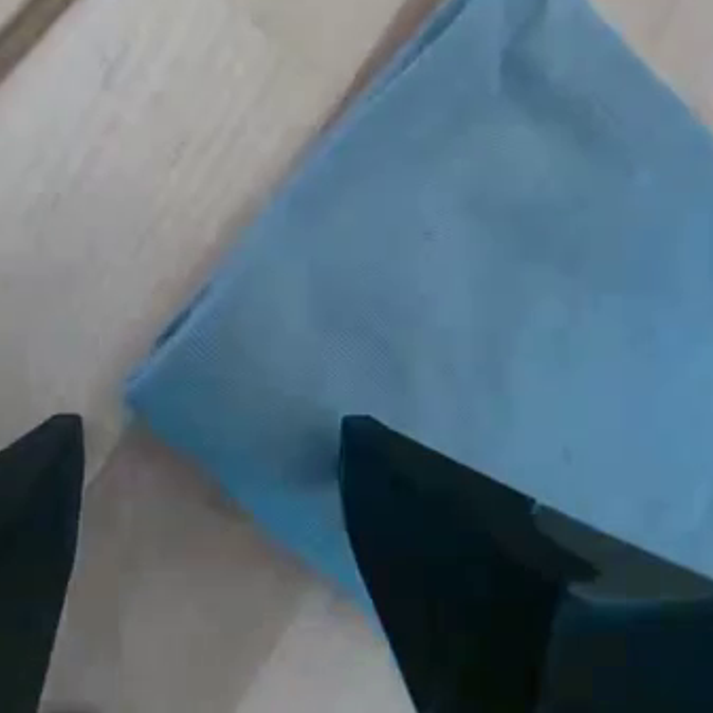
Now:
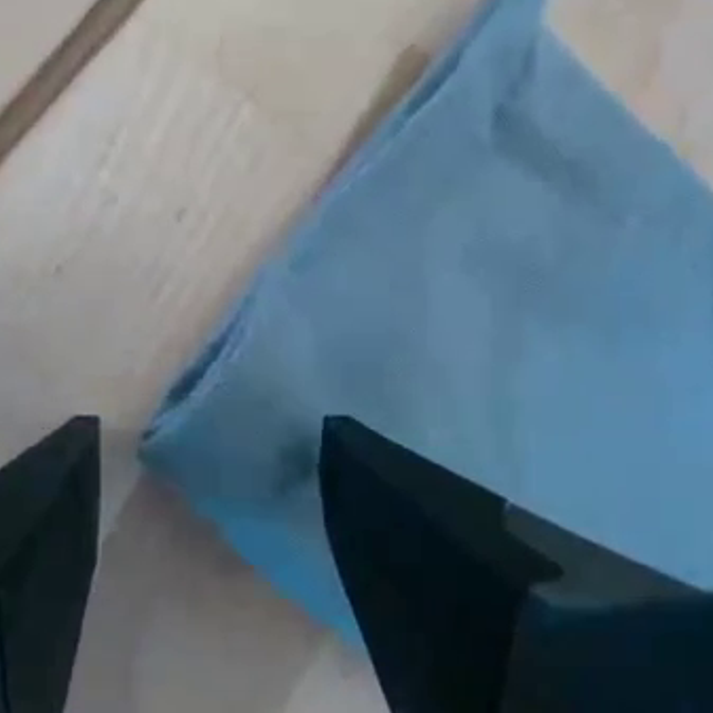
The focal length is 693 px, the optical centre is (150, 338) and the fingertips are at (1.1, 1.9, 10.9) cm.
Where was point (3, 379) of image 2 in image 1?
out of view
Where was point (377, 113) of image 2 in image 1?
[387, 48]
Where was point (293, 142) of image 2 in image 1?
[303, 71]
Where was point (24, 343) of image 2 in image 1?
[18, 275]
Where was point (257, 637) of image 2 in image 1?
[246, 576]
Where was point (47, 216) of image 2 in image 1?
[49, 138]
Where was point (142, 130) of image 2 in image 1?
[149, 50]
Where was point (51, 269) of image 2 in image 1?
[50, 197]
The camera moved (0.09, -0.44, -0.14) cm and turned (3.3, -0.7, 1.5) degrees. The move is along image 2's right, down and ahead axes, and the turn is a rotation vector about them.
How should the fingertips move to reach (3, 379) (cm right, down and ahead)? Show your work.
In image 1: out of view, so can't triangulate
Depth by eye ≈ 10.3 cm
Right of the camera = (x - centre x) · depth / focal length = (3 - 150) · 10.3 / 693 = -2.2 cm
Down from the camera = (y - centre y) · depth / focal length = (379 - 338) · 10.3 / 693 = 0.6 cm
Offset = (right, down, depth) - fingertips = (-2.2, 0.6, 10.3) - (1.1, 1.9, 10.9) = (-3.3, -1.3, -0.6) cm
Between the fingers? maybe
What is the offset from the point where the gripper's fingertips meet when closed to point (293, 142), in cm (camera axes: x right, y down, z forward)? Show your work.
In image 1: (303, 71)
Lens distortion: small
Without the rotation = (303, 71) rotated by (-3.3, 0.7, -1.5) degrees = (302, 111)
Shift in y = 111 - 142 = -31 px
Pixels from centre = 111 - 338 = -227 px
Depth = (focal length · move down - pixels from centre · move ahead) / shift = (693 · (-0.44) - (-227) · (-0.14)) / (-31) = (-304.92 - 31.78) / (-31) = -336.7 / (-31) = 10.9 cm
Right of the camera = (x - centre x) · depth / focal length = (293 - 150) · 10.9 / 693 = 2.2 cm
Down from the camera = (y - centre y) · depth / focal length = (142 - 338) · 10.9 / 693 = -3.1 cm
Offset = (right, down, depth) - fingertips = (2.2, -3.1, 10.9) - (1.1, 1.9, 10.9) = (1.1, -5.0, 0.0) cm
Between the fingers? no
